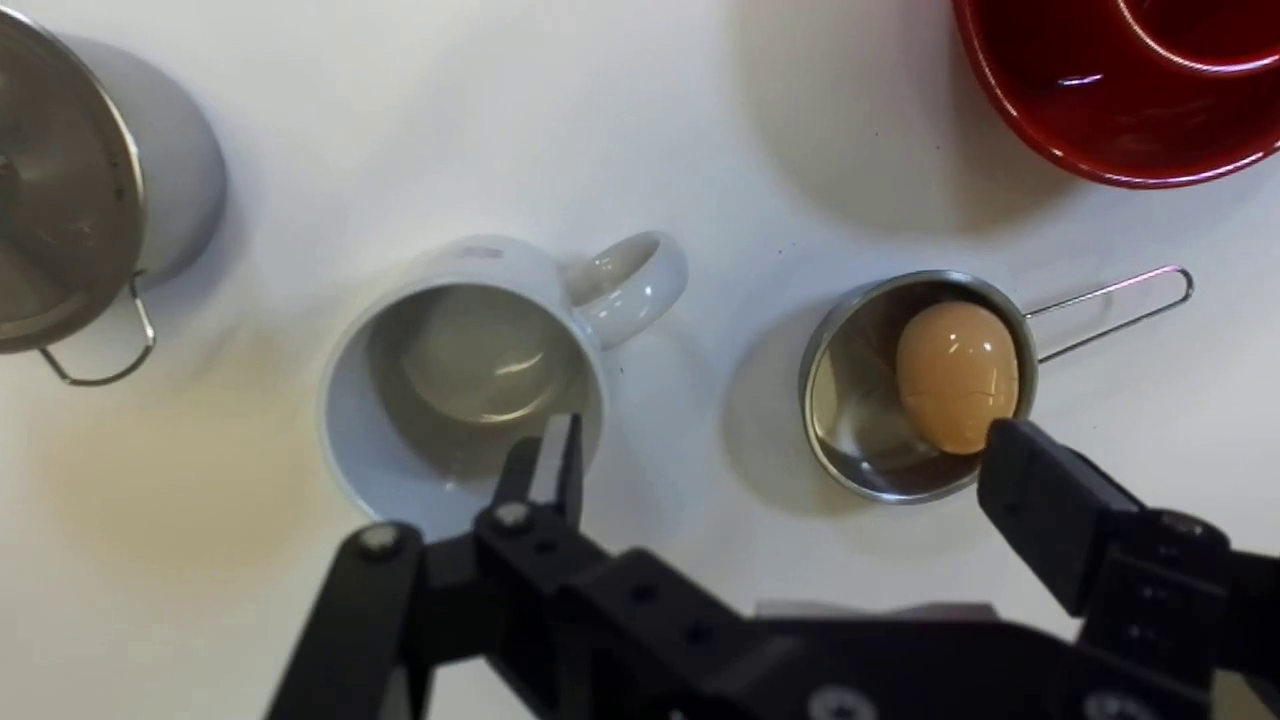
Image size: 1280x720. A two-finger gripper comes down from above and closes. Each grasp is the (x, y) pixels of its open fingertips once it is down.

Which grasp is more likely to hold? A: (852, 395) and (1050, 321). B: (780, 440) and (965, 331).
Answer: A

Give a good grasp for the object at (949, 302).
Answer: [[848, 272], [985, 418]]

